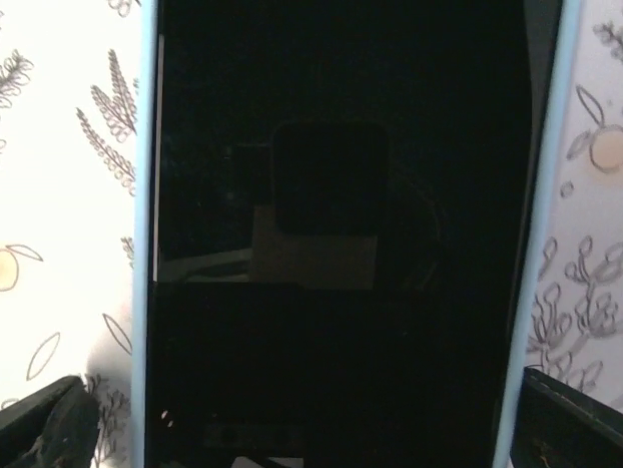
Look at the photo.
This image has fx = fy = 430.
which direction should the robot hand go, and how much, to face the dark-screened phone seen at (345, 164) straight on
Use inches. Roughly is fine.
Right by 0 inches / up by 2 inches

